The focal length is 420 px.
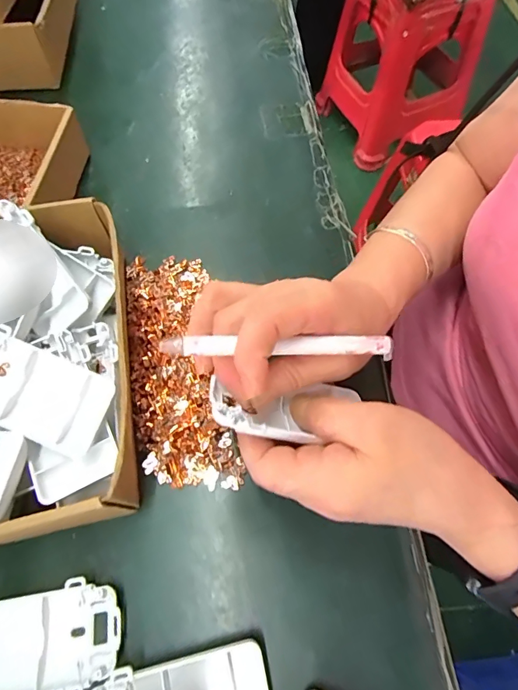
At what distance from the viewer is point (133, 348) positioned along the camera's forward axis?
12.25 inches

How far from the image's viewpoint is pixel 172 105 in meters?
0.43

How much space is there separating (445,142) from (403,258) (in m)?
0.58

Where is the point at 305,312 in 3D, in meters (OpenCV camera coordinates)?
(0.024, -0.018, 0.215)

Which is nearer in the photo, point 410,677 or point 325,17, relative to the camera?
point 410,677

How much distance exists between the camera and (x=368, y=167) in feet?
4.37

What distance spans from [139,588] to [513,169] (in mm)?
331

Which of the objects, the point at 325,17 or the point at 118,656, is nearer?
the point at 118,656

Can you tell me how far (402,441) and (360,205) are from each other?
142.7cm

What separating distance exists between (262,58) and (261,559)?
0.50 metres

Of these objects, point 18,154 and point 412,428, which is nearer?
point 412,428

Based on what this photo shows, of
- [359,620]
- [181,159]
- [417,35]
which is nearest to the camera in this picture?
[359,620]

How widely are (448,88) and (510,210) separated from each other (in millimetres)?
1210

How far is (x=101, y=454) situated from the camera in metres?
0.24

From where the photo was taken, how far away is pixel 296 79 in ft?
1.45

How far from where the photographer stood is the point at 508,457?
31.1cm

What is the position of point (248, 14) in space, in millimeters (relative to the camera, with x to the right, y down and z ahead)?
(-13, -426, 494)

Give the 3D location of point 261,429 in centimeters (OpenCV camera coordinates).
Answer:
(0.1, 4.2, 22.1)

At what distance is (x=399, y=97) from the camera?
1150mm

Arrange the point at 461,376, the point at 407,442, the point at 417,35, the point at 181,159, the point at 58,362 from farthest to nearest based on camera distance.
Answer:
1. the point at 417,35
2. the point at 181,159
3. the point at 461,376
4. the point at 58,362
5. the point at 407,442

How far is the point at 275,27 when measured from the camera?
0.48 meters

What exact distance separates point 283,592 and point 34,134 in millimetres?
429

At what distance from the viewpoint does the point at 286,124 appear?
0.41 meters
